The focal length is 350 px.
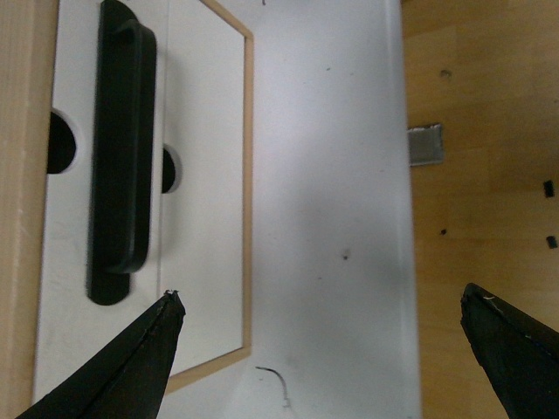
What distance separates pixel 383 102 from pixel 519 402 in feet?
0.901

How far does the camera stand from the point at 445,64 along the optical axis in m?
1.008

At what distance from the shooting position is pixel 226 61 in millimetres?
350

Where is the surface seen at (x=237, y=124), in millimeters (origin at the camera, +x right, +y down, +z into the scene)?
(-44, -94, 362)

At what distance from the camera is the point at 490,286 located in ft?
3.023

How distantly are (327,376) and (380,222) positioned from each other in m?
0.149

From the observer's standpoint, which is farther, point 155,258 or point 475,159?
point 475,159

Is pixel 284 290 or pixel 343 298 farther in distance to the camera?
pixel 284 290

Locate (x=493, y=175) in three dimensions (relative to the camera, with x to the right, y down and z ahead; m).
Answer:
(0.577, -0.104, 0.933)

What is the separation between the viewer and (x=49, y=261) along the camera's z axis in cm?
20.1

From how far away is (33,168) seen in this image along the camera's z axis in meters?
0.198

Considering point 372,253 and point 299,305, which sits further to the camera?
point 299,305

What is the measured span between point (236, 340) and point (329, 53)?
29.8cm

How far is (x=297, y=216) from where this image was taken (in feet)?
1.137

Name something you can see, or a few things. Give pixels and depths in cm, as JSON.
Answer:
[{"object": "handle", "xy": [123, 157], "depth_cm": 21.8}]

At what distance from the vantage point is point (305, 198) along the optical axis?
1.128 feet

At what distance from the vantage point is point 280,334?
34.5 centimetres

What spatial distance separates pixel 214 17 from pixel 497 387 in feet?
1.188
